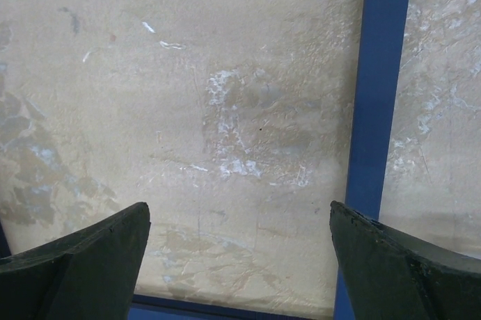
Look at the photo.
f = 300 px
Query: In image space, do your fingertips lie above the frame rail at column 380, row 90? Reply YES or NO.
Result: NO
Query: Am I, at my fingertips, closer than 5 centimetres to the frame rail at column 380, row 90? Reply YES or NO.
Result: NO
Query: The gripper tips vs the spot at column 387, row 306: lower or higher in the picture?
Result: higher
